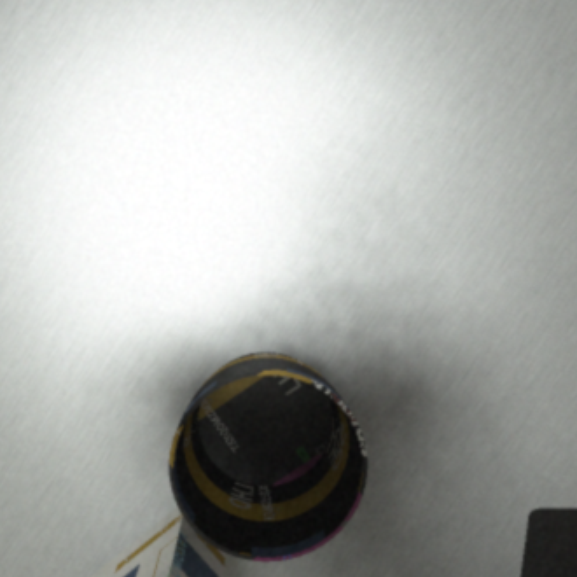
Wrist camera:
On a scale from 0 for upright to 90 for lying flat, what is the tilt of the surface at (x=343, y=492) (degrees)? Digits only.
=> 3
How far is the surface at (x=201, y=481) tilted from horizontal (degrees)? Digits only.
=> 84
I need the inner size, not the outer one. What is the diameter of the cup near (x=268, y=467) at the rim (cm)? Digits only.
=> 7.4
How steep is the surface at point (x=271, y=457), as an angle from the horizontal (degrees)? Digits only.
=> 0
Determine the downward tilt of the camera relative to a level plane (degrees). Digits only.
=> 83
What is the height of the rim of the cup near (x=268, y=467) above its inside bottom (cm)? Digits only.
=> 6.0
